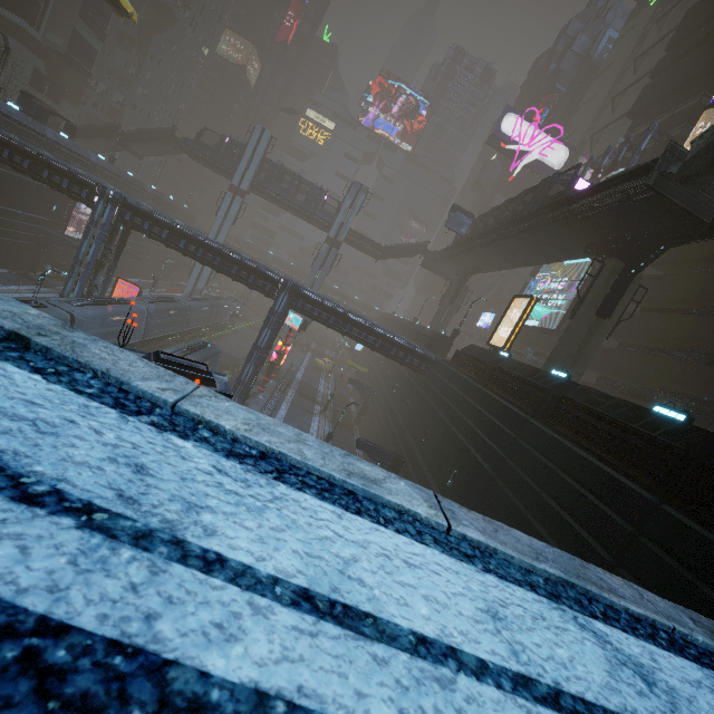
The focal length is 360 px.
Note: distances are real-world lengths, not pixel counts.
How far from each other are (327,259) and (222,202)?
1548cm

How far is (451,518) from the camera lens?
1612 mm

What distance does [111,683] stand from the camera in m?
0.54

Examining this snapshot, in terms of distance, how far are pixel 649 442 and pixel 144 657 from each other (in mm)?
13164

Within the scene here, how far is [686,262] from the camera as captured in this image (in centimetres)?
2453

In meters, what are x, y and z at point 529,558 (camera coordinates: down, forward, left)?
(0.91, 1.62, -0.78)

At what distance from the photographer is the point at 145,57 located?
63094 millimetres

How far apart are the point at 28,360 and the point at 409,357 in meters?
27.2

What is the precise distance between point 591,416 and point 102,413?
14718mm

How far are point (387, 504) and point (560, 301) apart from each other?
39.2 metres

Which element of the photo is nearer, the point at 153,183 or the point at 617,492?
the point at 617,492

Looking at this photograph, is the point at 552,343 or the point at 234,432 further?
the point at 552,343

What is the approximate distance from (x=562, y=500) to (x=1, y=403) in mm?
13473

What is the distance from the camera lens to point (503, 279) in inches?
2436

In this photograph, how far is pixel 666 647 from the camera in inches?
62.1

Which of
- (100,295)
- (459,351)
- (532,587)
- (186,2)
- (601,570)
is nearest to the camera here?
(532,587)

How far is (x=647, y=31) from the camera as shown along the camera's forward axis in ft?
180

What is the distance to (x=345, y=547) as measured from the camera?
110 centimetres

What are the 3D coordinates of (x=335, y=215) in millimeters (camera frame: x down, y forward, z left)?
(-19444, 49188, 2997)

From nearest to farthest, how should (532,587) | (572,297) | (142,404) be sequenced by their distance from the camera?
(142,404)
(532,587)
(572,297)

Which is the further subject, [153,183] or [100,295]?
[153,183]

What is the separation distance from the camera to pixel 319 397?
46062 mm

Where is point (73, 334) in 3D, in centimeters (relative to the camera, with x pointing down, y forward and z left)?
(-10, 150, 119)
